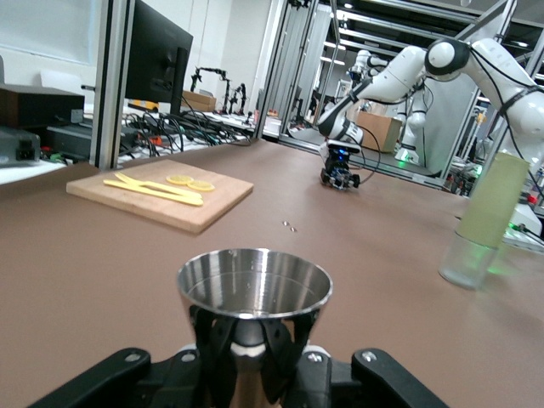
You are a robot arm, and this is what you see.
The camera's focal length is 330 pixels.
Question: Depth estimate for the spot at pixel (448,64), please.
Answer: I'd say 0.884 meters.

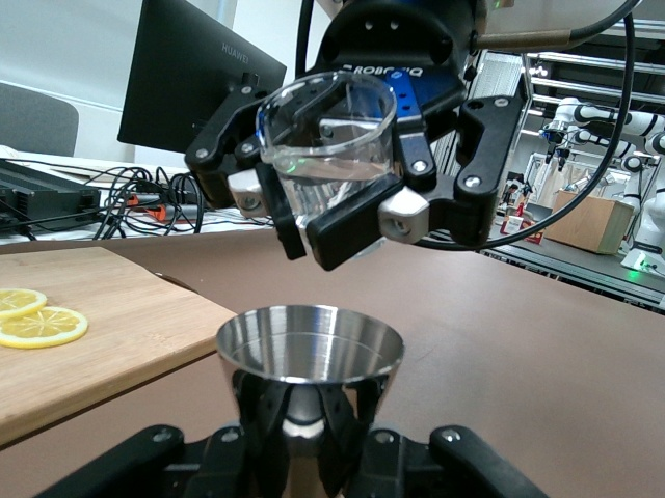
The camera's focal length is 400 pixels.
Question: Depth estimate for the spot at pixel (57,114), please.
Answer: I'd say 1.741 meters.

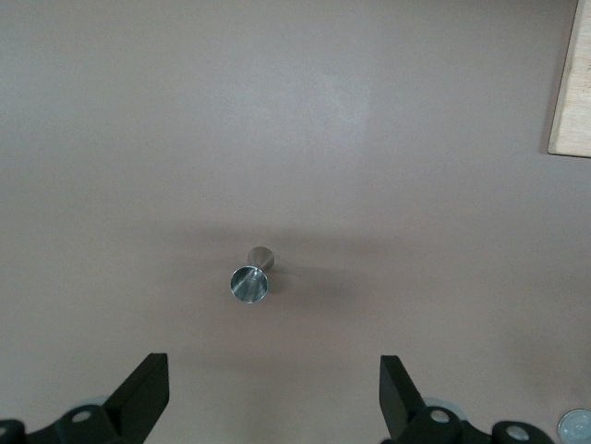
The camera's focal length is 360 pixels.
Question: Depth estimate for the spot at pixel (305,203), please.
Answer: I'd say 0.537 meters.

